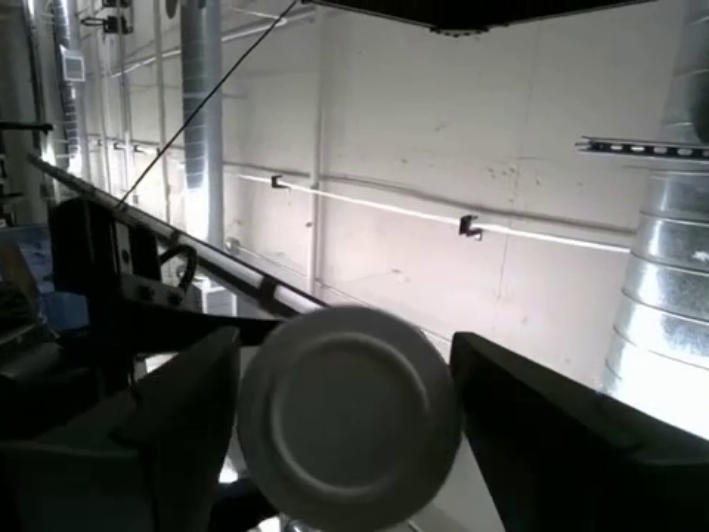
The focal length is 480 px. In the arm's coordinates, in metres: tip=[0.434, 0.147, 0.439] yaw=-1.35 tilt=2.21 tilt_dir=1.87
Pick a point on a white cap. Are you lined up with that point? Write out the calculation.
White cap: at (346, 414)
Spot straight below the gripper: (267, 379)
Offset right in the image ≈ 0.014 m
Offset up in the image ≈ 0.004 m
Image right, in the arm's axes = (cos(yaw), sin(yaw)) = (cos(-1.35), sin(-1.35)) = (0.219, -0.976)
Image up, in the arm's axes = (-sin(yaw), cos(yaw)) = (0.976, 0.219)
Move = offset right · image right + offset up · image up = 0.014 · (0.219, -0.976) + 0.004 · (0.976, 0.219) = (0.007, -0.013) m
Target = tip + move = (0.434, 0.147) + (0.007, -0.013) = (0.441, 0.134) m
Length of the move = √(0.007² + (-0.013)²) = 0.015 m
Lined up (within 0.02 m)? 0.015 < 0.02, so yes
